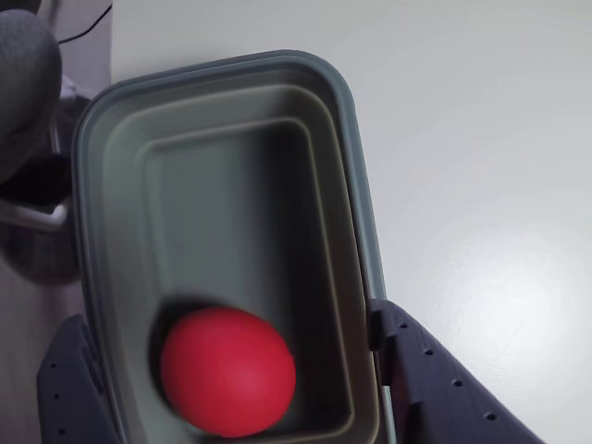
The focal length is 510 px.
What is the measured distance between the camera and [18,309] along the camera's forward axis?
3.594 ft

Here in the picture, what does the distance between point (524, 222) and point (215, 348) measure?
0.180m

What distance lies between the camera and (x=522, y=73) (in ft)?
0.929

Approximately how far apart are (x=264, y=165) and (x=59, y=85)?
353 millimetres

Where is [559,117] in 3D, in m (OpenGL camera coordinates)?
(0.139, 0.063, -0.278)

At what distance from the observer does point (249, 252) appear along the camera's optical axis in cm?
24.6

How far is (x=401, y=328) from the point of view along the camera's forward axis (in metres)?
0.120

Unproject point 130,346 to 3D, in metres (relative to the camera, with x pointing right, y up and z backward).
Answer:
(-0.089, -0.056, -0.202)

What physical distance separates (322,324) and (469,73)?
168mm

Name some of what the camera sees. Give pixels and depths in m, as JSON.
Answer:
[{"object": "grey container", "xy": [356, 185], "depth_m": 0.191}, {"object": "red ball", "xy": [228, 371], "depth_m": 0.186}]

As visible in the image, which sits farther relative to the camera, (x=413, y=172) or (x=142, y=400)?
(x=413, y=172)

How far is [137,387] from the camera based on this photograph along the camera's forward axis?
0.200m

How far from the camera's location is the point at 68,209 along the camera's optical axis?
86.8 centimetres

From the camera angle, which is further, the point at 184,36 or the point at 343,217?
the point at 184,36

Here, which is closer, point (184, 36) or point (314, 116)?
point (314, 116)

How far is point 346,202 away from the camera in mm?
195

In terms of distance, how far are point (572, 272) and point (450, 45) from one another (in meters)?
0.154

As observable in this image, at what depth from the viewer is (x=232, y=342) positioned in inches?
7.58
